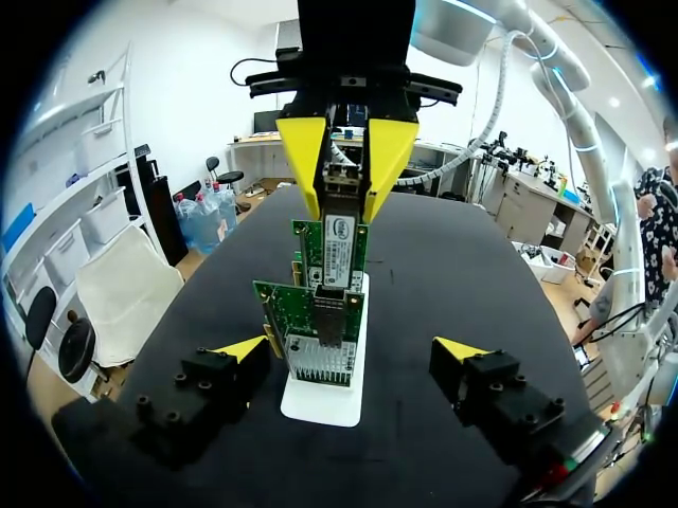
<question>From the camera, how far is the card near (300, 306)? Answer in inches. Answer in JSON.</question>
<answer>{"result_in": 5.0}</answer>
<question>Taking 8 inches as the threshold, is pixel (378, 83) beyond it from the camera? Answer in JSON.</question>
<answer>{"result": false}</answer>
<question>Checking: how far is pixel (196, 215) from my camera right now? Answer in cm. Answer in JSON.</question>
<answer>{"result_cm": 142.5}</answer>
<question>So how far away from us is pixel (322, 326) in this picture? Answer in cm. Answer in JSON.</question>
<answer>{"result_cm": 12.2}</answer>
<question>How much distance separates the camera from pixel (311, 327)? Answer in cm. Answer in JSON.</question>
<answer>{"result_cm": 13.6}</answer>
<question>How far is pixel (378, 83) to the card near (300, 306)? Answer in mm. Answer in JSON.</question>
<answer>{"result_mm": 161}</answer>
